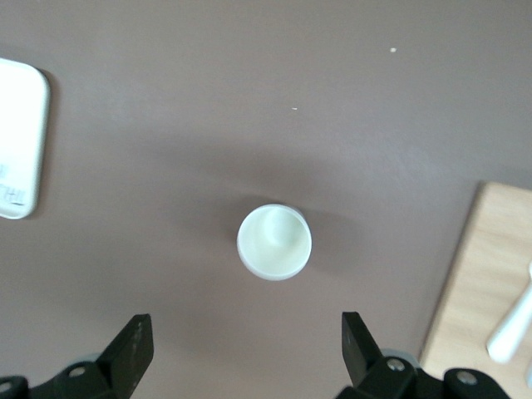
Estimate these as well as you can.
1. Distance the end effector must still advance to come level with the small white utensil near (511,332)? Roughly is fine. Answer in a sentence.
Along the tool axis, the small white utensil near (511,332) sits beyond the tool tip by 0.18 m.
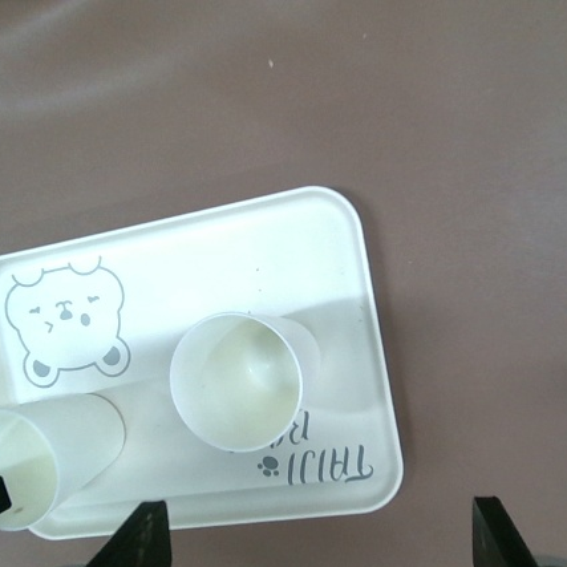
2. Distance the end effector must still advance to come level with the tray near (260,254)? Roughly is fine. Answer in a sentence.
Along the tool axis, the tray near (260,254) sits beyond the tool tip by 0.20 m.
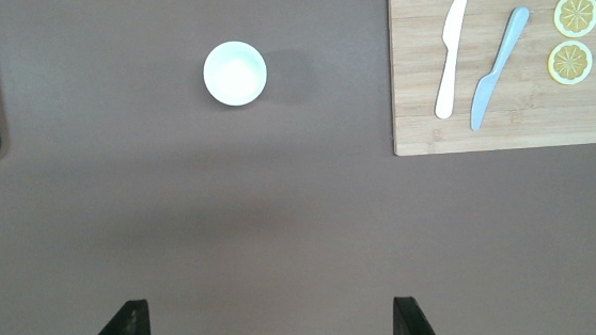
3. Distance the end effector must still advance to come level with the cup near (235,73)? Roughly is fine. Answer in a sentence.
Along the tool axis, the cup near (235,73) sits beyond the tool tip by 0.41 m.
